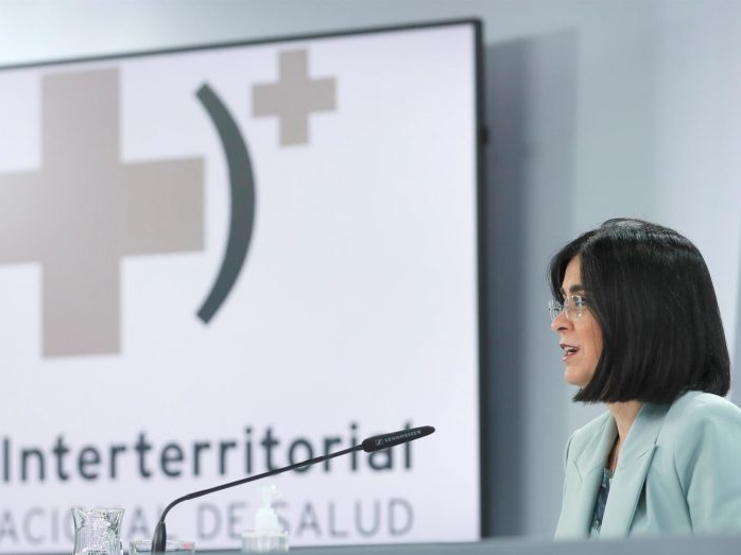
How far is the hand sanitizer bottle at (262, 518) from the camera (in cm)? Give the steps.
Opposite edges: (265, 482), (265, 552)
Physical size ≈ 9.9 cm
Size in the image = 552 - 482 = 70 px
Focal length ≈ 2960 px
Distance = focal length * physical size / size in the image = 2960 * 9.9 / 70 = 418.6 cm
